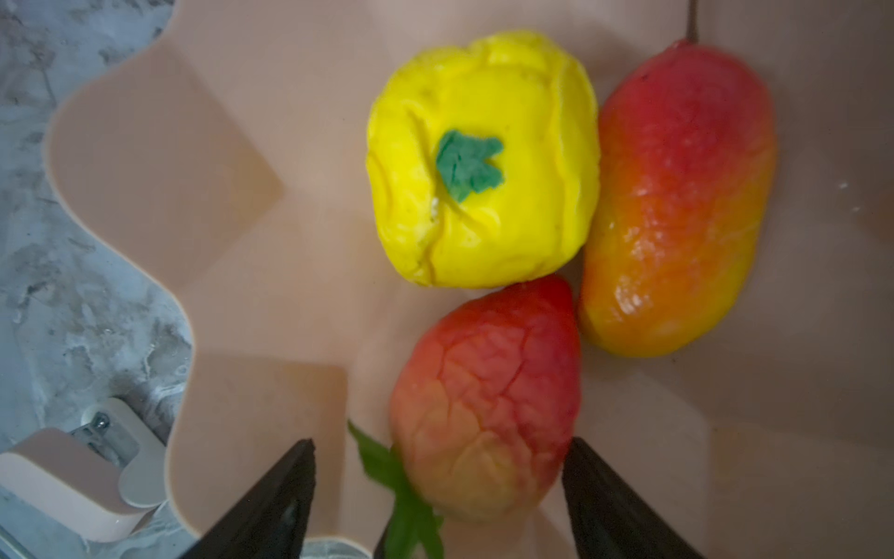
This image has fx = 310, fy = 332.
Which side of the bumpy yellow citrus needs a block so the red-orange mango can't slide sideways into it, right or left, from the camera's view? Answer: right
To make the red strawberry at (489, 402)'s bounding box enclose the red-orange mango as well, do you extend it on the right or left side? Answer: right
If y grows downward from the top of the photo, does the red strawberry at (489, 402) have a bigger y than the bumpy yellow citrus? Answer: yes
